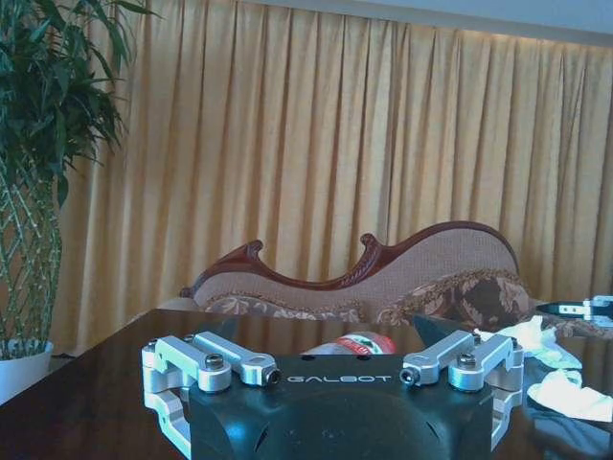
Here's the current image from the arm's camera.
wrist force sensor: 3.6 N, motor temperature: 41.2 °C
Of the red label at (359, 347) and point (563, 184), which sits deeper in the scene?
Between the red label at (359, 347) and point (563, 184), the greater distance from the camera belongs to point (563, 184).
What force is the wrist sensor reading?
3.6 N
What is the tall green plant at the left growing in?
a white pot
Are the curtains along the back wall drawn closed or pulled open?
The curtains are drawn closed.
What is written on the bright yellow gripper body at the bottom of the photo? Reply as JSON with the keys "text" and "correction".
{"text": "GALBOT", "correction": "The gripper body is black, not bright yellow."}
